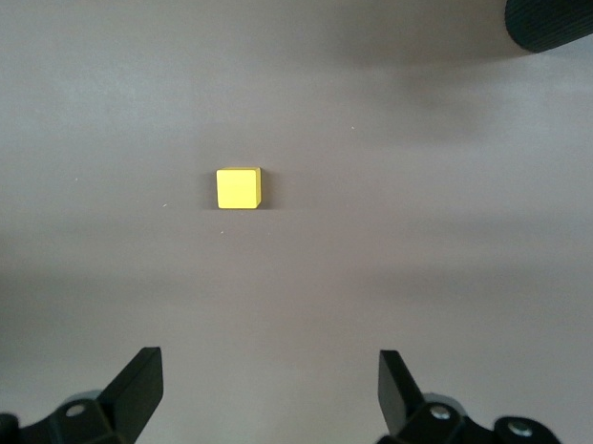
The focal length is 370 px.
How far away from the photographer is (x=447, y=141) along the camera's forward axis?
49.7 centimetres

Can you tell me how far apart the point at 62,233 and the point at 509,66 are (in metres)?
0.66

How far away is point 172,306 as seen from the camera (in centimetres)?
56.6

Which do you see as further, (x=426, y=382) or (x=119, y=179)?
(x=426, y=382)

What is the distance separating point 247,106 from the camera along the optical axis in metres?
0.50

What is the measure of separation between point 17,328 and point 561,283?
2.752 ft

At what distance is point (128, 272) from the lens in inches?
21.91

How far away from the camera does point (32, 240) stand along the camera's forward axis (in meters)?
0.55

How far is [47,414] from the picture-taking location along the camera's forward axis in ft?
2.03

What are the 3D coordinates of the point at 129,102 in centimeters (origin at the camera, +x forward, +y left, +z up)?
(50.2, 22.7, 16.3)

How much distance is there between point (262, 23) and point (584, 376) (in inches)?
27.72

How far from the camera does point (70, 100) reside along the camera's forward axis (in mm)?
504

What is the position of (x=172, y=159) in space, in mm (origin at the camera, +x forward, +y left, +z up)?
(517, 173, 87)

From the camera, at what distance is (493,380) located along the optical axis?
0.57 m

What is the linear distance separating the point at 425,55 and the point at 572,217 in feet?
1.00

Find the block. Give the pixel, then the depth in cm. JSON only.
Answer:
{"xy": [240, 188], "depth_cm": 47.1}

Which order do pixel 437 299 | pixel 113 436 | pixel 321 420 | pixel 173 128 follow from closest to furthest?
1. pixel 113 436
2. pixel 173 128
3. pixel 437 299
4. pixel 321 420
